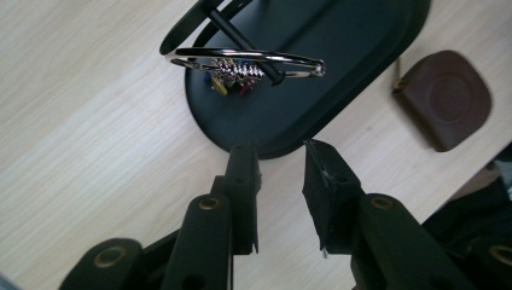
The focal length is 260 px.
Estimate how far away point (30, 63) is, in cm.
24.9
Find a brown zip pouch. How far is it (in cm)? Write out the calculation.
Location: (441, 93)
Opposite edges: (418, 62), (472, 132)
Size in pixels = √((472 - 418)² + (132 - 62)²) = 88 px
Physical size ≈ 10.7 cm
Distance from the camera = focal length × physical size / size in pixels = 260 × 10.7 / 88 = 31.6 cm
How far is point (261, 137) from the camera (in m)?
0.295
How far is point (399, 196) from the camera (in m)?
0.335
